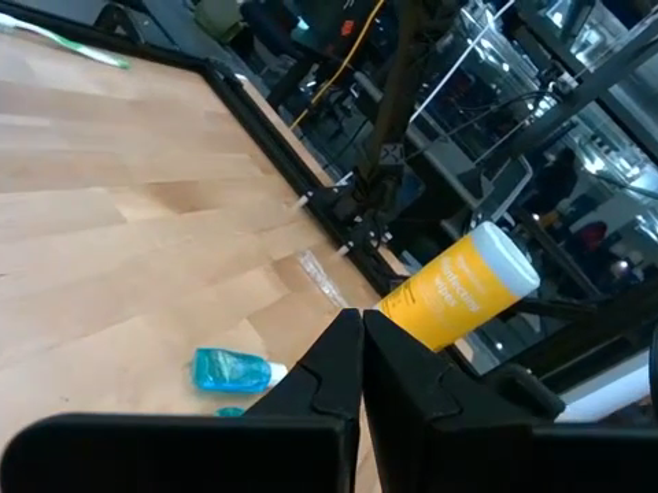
Distance of the spot at pixel (559, 54) from the lens (cm)?

The distance from the camera to the spot at pixel (559, 54) is 310.6 cm.

Work out which of the spot at pixel (45, 332) and the spot at pixel (639, 300) is closer to the camera.

The nearer to the camera, of the spot at pixel (45, 332) and the spot at pixel (639, 300), is the spot at pixel (45, 332).

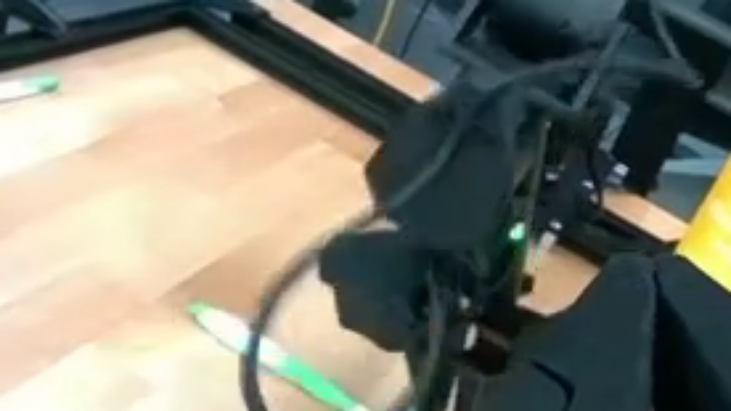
Distance of the spot at pixel (650, 332) from the lens (cm)?

The distance from the camera to the spot at pixel (650, 332) is 7.9 cm.

Work out which of the spot at pixel (133, 189) and the spot at pixel (671, 99) is closer to the camera.

The nearer to the camera, of the spot at pixel (133, 189) and the spot at pixel (671, 99), is the spot at pixel (133, 189).

